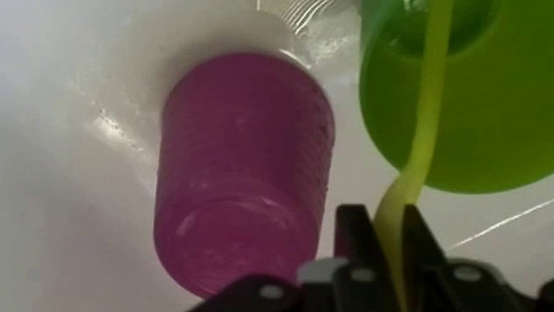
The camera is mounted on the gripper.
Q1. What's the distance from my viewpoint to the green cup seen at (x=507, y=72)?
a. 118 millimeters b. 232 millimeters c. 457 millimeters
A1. b

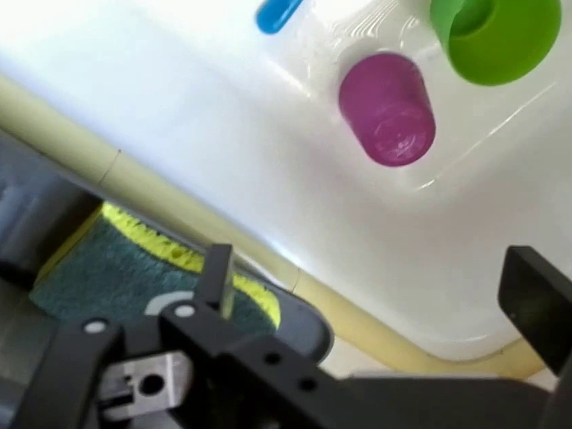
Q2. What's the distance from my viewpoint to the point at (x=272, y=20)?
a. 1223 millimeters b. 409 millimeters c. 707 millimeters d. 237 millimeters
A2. b

